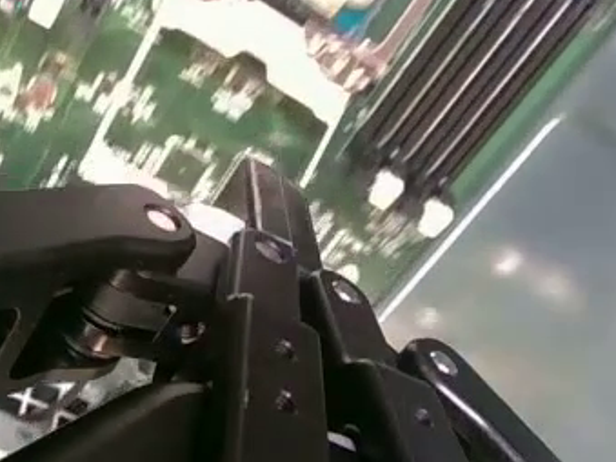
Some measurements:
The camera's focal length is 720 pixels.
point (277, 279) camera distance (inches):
4.4
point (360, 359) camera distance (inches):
4.3
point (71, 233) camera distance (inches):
3.7
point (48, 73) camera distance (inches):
8.3
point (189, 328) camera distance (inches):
4.4
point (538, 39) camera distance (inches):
8.9
